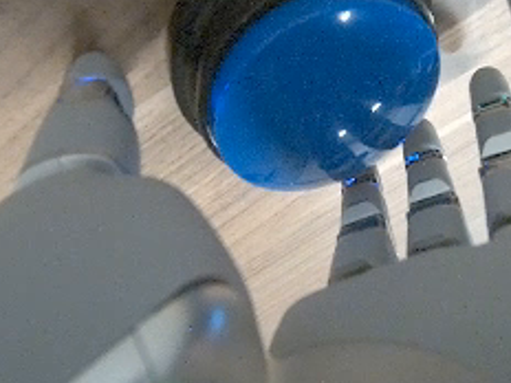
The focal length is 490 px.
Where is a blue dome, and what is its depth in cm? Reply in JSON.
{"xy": [331, 67], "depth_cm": 13.5}
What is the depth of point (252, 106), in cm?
13.6
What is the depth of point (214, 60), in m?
0.131
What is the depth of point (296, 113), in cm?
14.1
